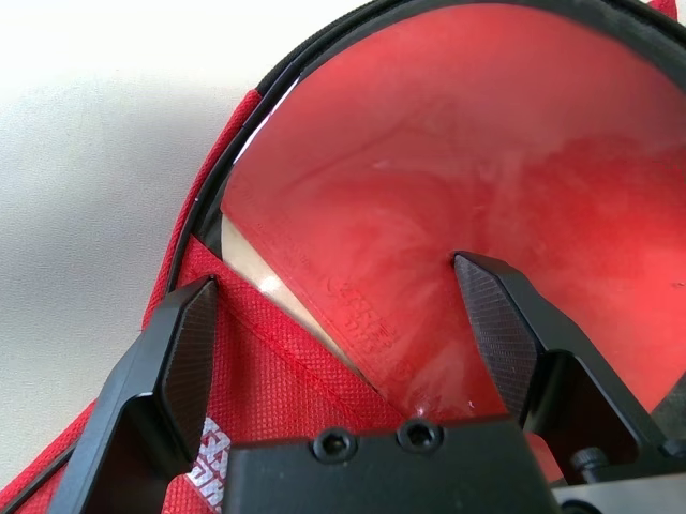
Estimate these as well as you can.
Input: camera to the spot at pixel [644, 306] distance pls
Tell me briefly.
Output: Close to 11.8 centimetres.
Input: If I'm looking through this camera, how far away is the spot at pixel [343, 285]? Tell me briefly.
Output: About 12.4 centimetres from the camera.
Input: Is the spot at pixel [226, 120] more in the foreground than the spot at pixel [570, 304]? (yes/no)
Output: No.
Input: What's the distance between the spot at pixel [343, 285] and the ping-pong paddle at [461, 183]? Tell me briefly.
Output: Roughly 4.8 centimetres in a straight line.
